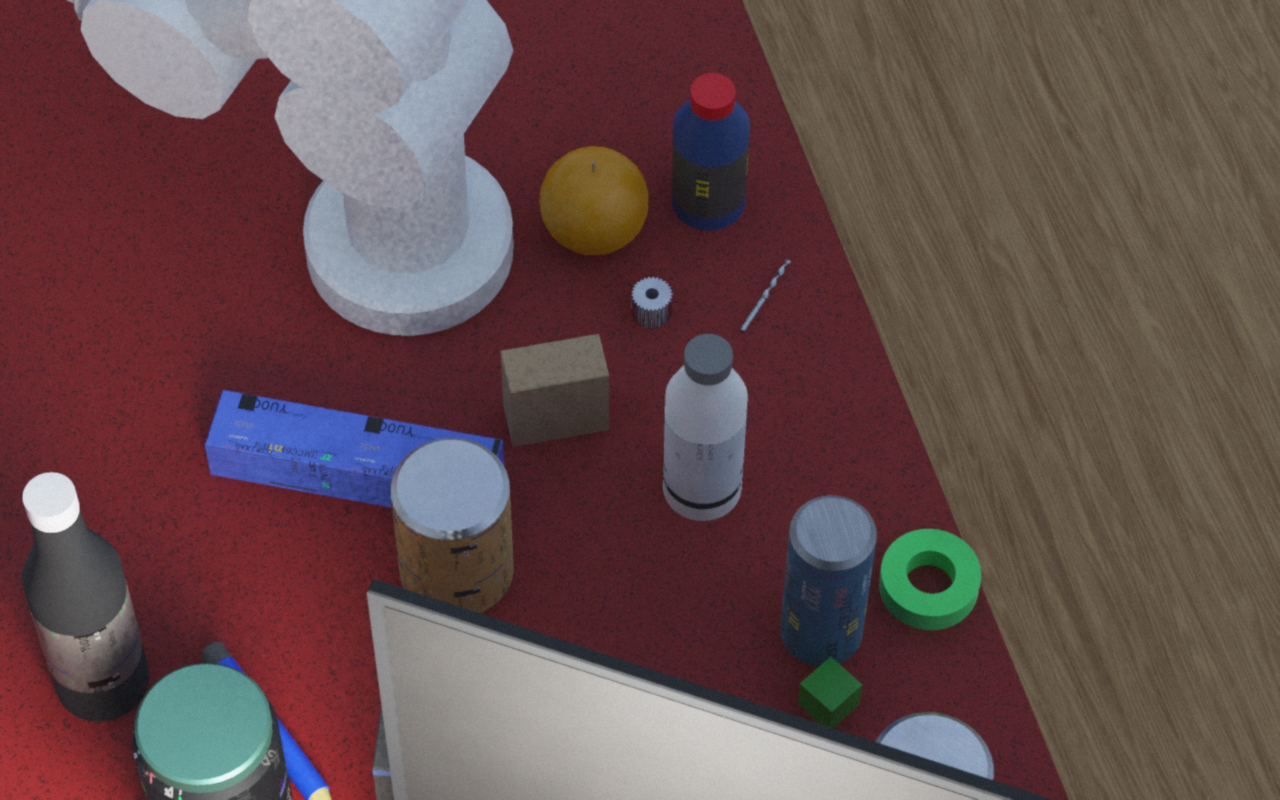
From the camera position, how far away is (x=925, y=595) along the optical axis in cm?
206.5

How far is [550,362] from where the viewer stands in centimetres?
209.9

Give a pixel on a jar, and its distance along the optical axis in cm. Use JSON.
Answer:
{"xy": [209, 738], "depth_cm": 187.4}

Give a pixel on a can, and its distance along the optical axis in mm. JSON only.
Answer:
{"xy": [827, 579], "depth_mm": 1956}

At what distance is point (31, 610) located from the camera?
1.937m

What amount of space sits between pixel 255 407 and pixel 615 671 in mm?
649

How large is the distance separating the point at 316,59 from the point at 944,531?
50.8 centimetres

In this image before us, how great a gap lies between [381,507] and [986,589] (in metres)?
1.145

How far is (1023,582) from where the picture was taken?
3.143m

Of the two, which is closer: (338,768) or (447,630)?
(447,630)

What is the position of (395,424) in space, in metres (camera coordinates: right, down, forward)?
(-0.160, 0.016, 2.106)

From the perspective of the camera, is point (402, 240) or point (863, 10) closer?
point (402, 240)

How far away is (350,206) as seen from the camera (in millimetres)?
2143

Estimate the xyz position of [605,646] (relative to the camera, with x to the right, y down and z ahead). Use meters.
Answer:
(-0.022, 0.158, 2.065)

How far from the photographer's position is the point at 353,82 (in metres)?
1.975

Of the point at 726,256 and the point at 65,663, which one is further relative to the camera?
the point at 726,256

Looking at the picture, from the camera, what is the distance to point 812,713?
80.13 inches

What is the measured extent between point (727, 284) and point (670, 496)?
0.598ft

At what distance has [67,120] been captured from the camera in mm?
2286
